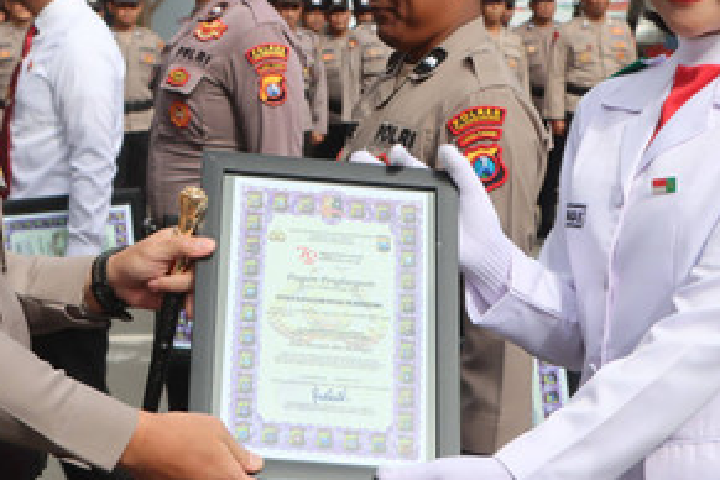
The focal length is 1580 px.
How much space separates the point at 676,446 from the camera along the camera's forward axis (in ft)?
6.94

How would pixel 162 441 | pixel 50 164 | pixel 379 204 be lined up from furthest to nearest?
1. pixel 50 164
2. pixel 379 204
3. pixel 162 441

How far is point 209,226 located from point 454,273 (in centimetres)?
38

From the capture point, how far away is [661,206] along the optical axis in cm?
216

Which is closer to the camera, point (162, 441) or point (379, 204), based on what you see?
point (162, 441)

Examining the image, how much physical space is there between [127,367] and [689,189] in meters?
5.89

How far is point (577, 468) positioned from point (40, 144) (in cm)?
316

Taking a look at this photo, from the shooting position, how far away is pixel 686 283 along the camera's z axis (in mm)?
2104

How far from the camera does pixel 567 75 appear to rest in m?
14.9

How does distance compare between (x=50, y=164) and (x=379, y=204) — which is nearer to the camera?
(x=379, y=204)

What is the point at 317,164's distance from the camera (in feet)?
7.89

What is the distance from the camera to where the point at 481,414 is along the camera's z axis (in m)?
3.10

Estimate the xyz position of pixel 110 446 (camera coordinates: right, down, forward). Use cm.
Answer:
(-32, 26, 202)

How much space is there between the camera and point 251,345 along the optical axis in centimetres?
228

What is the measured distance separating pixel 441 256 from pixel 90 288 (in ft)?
1.86

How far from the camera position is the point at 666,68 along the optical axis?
2.38 m

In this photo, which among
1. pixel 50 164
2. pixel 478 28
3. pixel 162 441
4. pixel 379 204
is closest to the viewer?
pixel 162 441

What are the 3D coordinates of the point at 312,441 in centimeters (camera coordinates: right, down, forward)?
(-7, 28, 223)

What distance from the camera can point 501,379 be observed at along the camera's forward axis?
3.08 m

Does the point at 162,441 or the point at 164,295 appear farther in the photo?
the point at 164,295

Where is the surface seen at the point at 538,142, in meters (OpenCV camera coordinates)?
(0.37, -0.20, 3.29)

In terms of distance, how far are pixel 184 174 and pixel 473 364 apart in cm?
155

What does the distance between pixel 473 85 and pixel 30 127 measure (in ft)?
6.93
